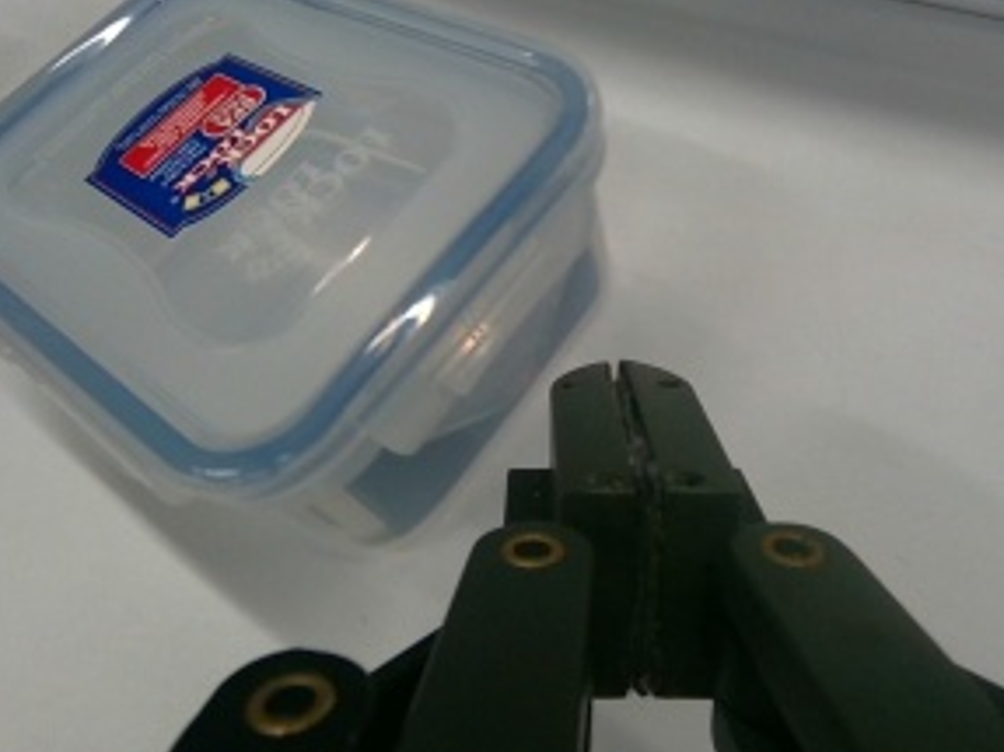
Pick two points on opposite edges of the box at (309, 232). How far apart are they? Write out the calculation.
Physical size ≈ 12.2 cm
Opposite edges: (83, 35), (510, 408)
Size in pixels = √((510 - 83)² + (408 - 35)²) = 567 px
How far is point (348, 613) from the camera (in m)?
0.142
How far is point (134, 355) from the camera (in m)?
0.116
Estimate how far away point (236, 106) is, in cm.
13.9
